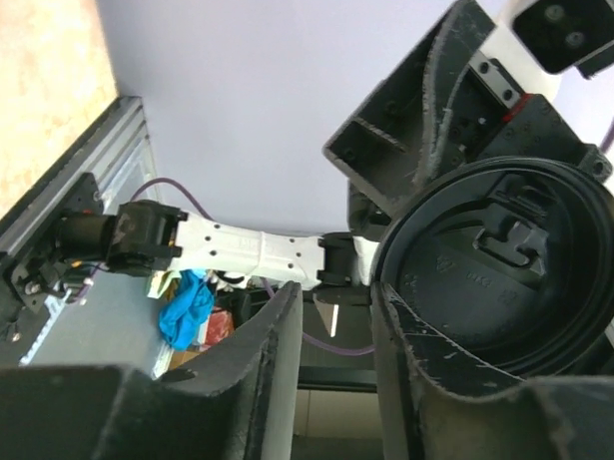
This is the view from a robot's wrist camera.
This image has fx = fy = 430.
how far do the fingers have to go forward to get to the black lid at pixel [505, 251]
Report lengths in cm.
1.7 cm
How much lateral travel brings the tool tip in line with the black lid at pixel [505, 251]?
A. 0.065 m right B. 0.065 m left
A.
